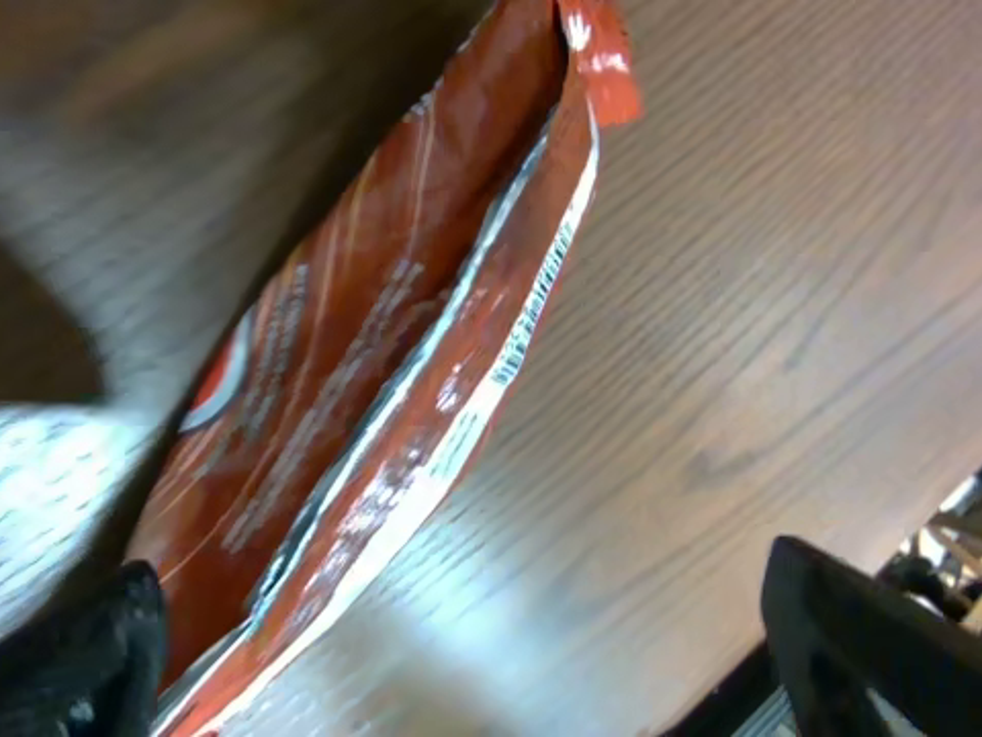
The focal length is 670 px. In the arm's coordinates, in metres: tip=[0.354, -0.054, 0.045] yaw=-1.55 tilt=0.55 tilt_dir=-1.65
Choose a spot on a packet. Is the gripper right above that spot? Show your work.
Packet: pixel (354, 387)
Spot straight below the gripper: (376, 521)
Gap right in the image ≈ 0.002 m
Gap up in the image ≈ 0.021 m
Image right, in the arm's axes = (cos(yaw), sin(yaw)) = (cos(-1.55), sin(-1.55)) = (0.021, -1.000)
Image up, in the arm's axes = (-sin(yaw), cos(yaw)) = (1.000, 0.021)
Move = gap right × image right + gap up × image up = 0.002 × (0.021, -1.000) + 0.021 × (1.000, 0.021) = (0.021, -0.002) m
Target = tip + move = (0.354, -0.054) + (0.021, -0.002) = (0.375, -0.056) m
Distance to move = √(0.021² + (-0.002)²) = 0.021 m
Lined up (within 0.02 m)? 0.021 ≥ 0.02, so no
